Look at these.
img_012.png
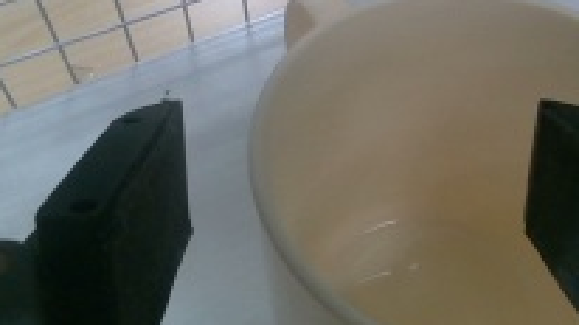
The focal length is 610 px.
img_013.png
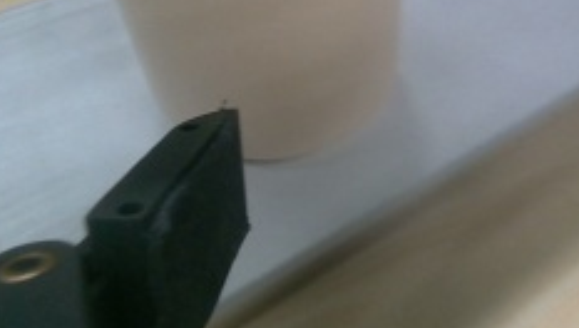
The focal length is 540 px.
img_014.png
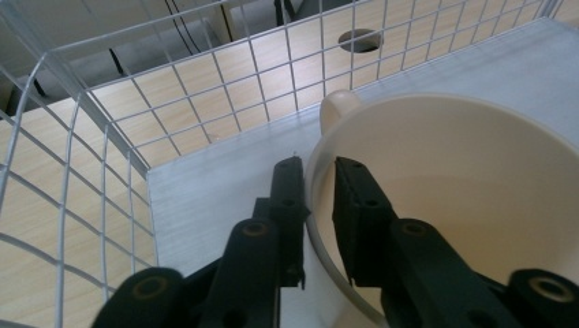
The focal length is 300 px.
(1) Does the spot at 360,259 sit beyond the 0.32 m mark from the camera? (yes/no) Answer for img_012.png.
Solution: no
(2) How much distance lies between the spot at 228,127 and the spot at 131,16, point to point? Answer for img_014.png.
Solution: approx 1.872 m
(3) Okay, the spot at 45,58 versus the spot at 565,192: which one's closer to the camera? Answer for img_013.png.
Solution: The spot at 565,192 is closer to the camera.
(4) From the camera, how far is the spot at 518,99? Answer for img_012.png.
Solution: 0.150 m from the camera.
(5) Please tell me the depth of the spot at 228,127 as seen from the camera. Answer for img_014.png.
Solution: I'd say 0.264 m.
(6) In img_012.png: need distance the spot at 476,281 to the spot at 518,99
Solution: roughly 0.062 m
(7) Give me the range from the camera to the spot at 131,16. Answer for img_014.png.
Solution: The camera is 1.710 m from the spot at 131,16.
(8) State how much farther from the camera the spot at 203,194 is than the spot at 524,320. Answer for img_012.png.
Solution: About 0.042 m.
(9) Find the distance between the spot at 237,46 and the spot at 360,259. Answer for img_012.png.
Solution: Roughly 0.115 m in a straight line.
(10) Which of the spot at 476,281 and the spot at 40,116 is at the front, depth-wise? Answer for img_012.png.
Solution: That would be the spot at 476,281.
